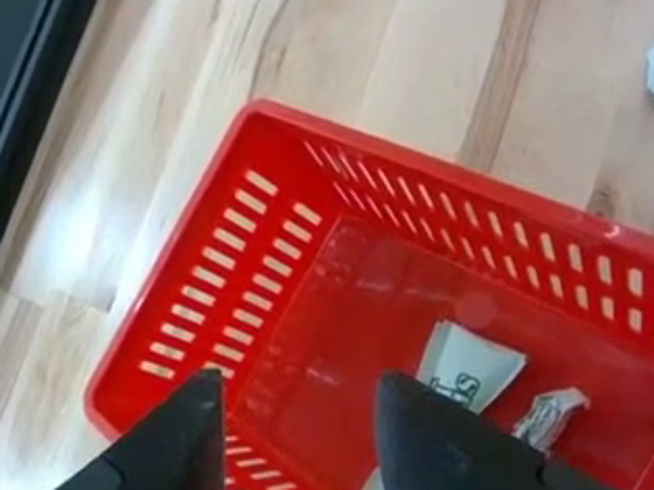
Query: Where along the depth axis is point [248, 214], counting from the camera in centimeters?
Result: 21.9 cm from the camera.
Query: How do point [356, 30] and the red basket seen at [256, 258] compare, which is closer to the camera?
Result: the red basket seen at [256, 258]
Query: Tell me the distance between the red basket seen at [256, 258] and point [356, 30]. (Unit: centimeters)
Result: About 10.6 cm, straight-line.
Query: How far back from the lens is point [254, 86] in centimeters?
Result: Close to 28.8 cm.
